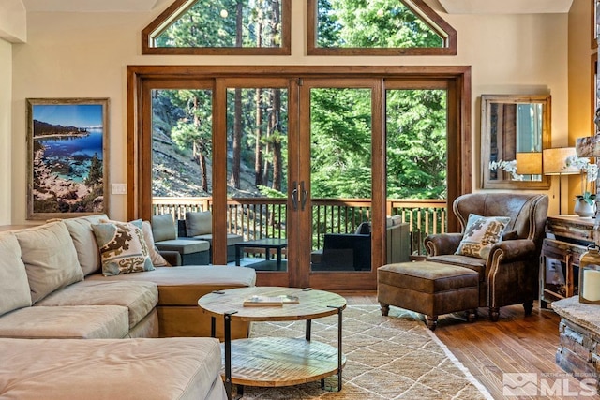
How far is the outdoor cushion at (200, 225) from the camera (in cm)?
572.7
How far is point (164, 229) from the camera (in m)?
5.70
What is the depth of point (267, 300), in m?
3.00
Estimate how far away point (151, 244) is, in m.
4.50
